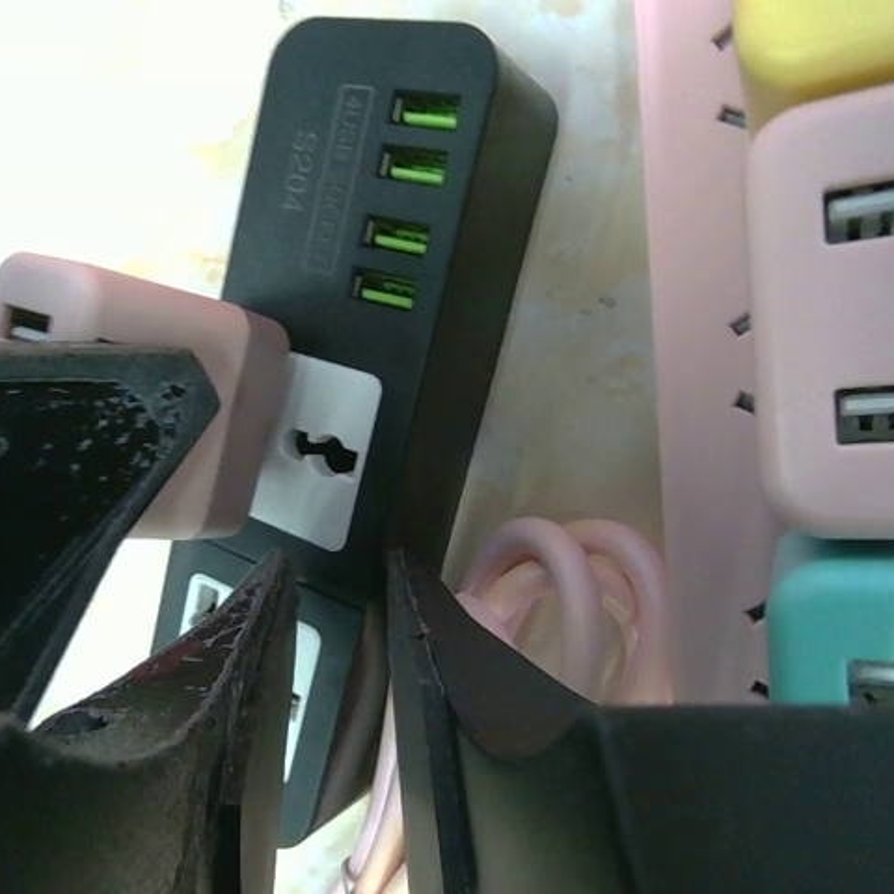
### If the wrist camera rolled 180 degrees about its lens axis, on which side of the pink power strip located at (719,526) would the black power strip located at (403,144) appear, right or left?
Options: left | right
right

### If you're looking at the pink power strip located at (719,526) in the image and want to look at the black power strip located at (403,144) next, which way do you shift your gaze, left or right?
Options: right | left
left

